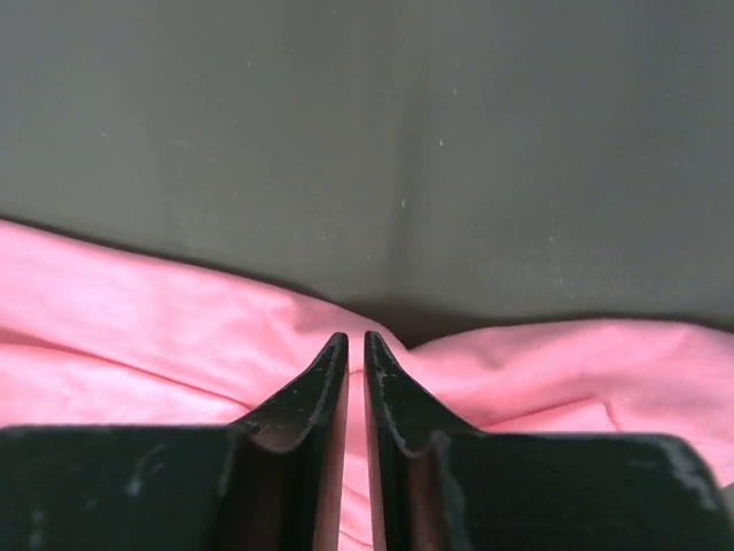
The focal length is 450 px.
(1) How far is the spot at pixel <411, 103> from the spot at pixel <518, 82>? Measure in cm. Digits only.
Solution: 3.9
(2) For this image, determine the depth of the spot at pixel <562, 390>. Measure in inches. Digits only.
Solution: 7.7
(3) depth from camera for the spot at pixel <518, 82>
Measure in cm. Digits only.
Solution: 16.1
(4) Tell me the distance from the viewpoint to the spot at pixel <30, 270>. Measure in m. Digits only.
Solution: 0.225
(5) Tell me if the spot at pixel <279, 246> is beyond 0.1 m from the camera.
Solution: yes
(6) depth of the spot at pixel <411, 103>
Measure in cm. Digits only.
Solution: 16.9
